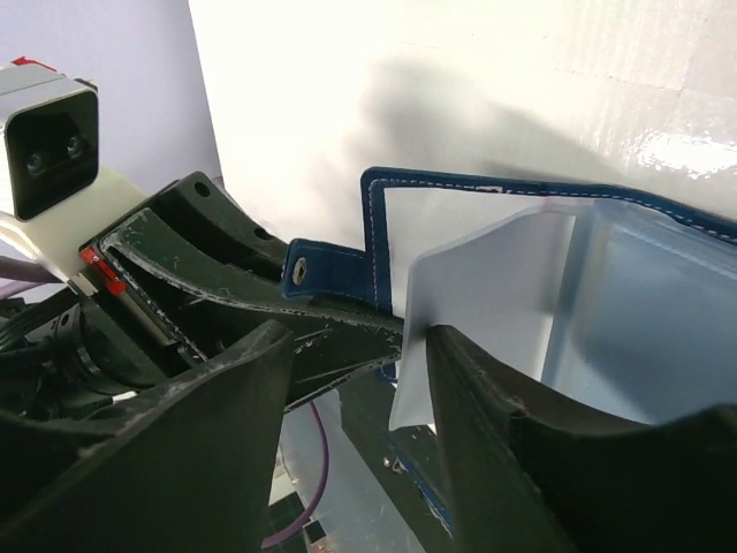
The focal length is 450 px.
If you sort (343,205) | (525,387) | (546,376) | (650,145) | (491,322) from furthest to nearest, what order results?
(343,205), (546,376), (491,322), (650,145), (525,387)

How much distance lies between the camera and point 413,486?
0.328 metres

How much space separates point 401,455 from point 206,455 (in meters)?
0.286

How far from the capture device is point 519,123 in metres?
0.150

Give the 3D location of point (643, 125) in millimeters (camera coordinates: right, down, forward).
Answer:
(73, -40, 116)

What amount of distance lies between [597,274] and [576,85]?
5.7 centimetres

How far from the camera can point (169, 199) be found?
0.184 m

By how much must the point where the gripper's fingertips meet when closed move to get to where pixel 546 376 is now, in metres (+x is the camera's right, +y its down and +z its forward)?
(0.070, 0.019, 0.018)

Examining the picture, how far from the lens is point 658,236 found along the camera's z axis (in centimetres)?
11.9

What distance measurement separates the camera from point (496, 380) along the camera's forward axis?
9.0 centimetres

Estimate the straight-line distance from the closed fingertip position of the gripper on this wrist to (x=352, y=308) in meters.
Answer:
0.026

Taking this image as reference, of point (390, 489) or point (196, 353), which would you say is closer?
point (196, 353)

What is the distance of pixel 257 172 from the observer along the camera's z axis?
1.448 ft

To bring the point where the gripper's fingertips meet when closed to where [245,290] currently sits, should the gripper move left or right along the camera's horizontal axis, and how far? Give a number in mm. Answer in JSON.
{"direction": "left", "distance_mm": 43}

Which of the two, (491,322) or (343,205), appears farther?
(343,205)

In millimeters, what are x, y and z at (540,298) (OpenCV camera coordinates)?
(59, 7, 151)

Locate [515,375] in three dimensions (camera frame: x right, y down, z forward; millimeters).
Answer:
(31, 21, 94)

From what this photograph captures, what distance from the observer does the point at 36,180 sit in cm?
15.5

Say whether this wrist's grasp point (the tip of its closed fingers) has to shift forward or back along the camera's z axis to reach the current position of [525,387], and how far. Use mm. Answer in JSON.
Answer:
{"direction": "back", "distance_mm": 62}

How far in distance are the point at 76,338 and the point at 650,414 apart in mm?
223

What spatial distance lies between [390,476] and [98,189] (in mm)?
295

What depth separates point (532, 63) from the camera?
13.9cm

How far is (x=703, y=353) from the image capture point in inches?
4.62

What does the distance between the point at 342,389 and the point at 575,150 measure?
0.314 m

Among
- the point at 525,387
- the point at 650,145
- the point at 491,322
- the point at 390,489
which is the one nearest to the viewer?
the point at 525,387

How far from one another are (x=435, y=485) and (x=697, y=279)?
234 millimetres

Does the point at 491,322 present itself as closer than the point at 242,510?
No
